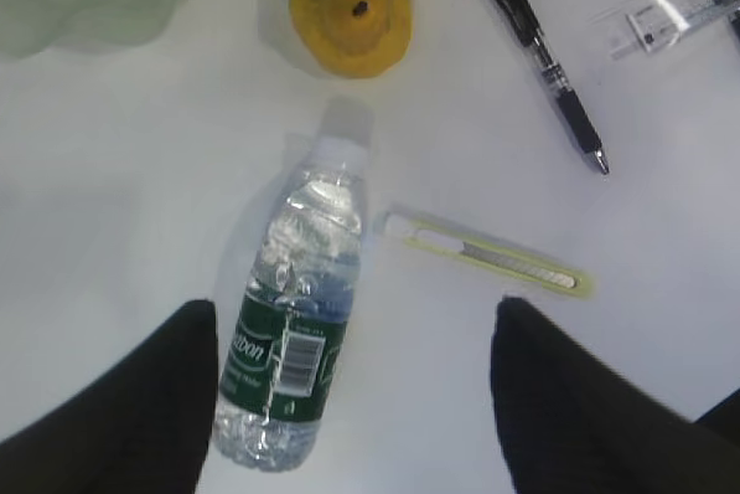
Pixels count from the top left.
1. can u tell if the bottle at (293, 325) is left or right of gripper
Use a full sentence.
In this image, the bottle at (293, 325) sits on the gripper's left.
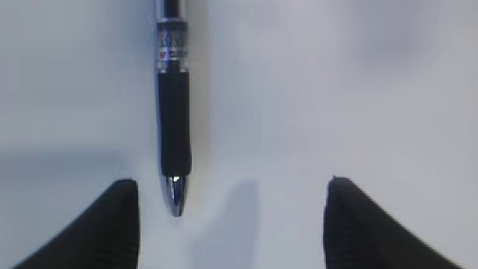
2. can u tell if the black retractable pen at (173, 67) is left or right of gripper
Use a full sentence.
In this image, the black retractable pen at (173, 67) sits on the gripper's left.
